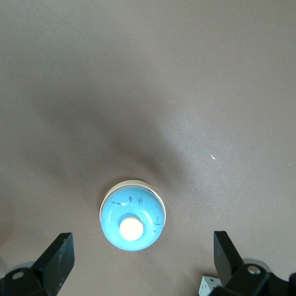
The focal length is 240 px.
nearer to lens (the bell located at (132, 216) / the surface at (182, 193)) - The bell located at (132, 216).
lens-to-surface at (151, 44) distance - 222 millimeters.
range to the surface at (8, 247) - 243 millimeters.
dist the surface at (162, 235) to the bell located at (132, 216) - 60 millimeters.
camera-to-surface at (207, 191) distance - 238 millimeters.
